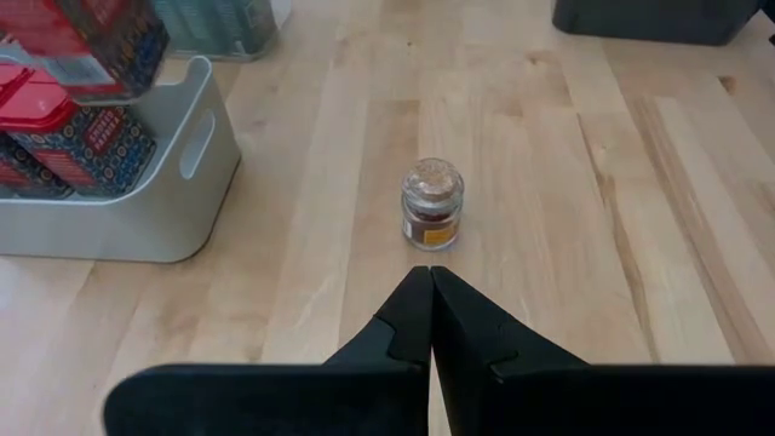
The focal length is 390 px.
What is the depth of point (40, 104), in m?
0.253
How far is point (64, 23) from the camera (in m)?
0.180
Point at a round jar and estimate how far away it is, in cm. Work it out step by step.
Location: (431, 187)
Edges: (402, 204), (461, 204)
Apparent span = 461 - 402 = 59 px
True span: about 3.7 cm
Distance = focal length * true span / apparent span = 390 * 3.7 / 59 = 24.5 cm
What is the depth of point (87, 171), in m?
0.282
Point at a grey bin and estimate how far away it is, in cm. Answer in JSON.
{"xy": [149, 225], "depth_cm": 24.3}
